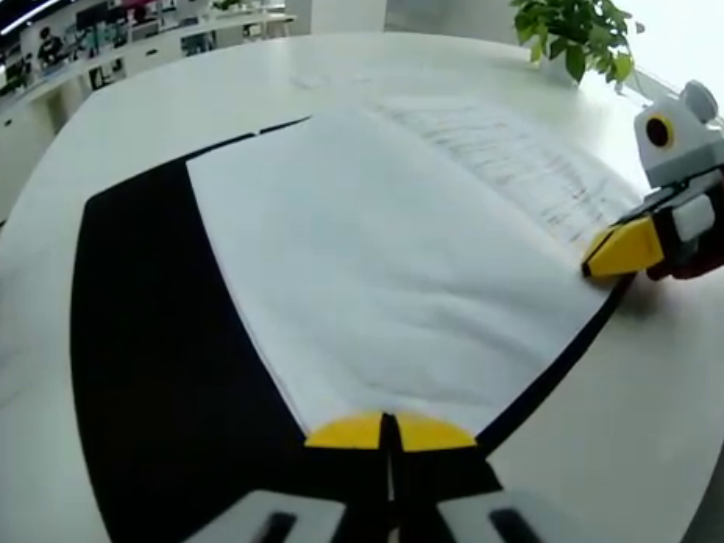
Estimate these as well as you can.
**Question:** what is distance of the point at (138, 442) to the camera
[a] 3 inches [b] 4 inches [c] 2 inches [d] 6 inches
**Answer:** b

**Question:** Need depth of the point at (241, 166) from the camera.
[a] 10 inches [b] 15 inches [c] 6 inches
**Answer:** a

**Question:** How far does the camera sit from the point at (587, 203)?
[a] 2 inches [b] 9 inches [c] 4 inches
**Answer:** b

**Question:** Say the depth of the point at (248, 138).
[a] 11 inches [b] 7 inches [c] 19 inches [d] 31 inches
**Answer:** a

